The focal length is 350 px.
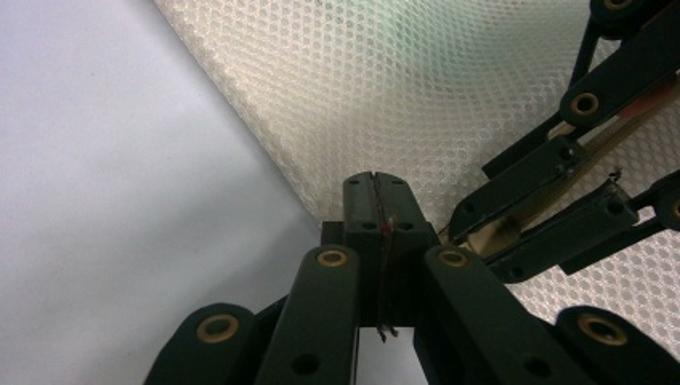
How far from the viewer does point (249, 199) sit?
0.362ft

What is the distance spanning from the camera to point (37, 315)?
0.288 ft

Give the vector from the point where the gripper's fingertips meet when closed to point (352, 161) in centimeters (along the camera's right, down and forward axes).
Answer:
(-0.6, -1.8, 0.7)

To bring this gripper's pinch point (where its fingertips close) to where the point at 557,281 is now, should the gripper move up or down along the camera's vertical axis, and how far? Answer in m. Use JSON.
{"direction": "down", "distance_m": 0.019}

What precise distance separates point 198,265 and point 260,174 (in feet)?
0.112

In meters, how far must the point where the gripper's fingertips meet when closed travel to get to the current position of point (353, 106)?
0.043

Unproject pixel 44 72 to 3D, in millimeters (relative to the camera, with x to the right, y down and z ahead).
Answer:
(-99, -40, 115)

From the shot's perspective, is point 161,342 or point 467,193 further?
point 467,193

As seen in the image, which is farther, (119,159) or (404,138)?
(404,138)

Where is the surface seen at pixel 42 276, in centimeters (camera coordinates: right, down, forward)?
(-7.9, 2.2, 9.1)

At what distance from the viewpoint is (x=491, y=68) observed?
144 millimetres

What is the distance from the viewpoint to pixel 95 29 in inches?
4.93

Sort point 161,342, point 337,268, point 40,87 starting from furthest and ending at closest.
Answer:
1. point 40,87
2. point 161,342
3. point 337,268

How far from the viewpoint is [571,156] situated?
0.083 m

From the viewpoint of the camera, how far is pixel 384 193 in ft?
0.288

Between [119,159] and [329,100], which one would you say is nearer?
[119,159]

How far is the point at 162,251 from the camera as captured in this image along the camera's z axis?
0.099 metres

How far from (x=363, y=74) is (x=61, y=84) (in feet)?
0.339

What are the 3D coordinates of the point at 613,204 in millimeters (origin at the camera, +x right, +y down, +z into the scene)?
(67, 3, 85)

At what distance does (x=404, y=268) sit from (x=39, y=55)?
13.8 cm

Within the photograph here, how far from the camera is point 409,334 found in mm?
102

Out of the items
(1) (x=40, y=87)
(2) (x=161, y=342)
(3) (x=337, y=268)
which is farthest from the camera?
(1) (x=40, y=87)

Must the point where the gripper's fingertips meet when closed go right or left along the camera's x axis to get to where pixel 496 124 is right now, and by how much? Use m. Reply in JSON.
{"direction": "right", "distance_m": 0.049}

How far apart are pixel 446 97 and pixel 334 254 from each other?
0.310 feet

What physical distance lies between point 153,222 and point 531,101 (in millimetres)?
139

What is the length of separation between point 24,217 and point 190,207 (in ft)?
0.142

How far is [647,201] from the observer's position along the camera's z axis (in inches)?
3.25
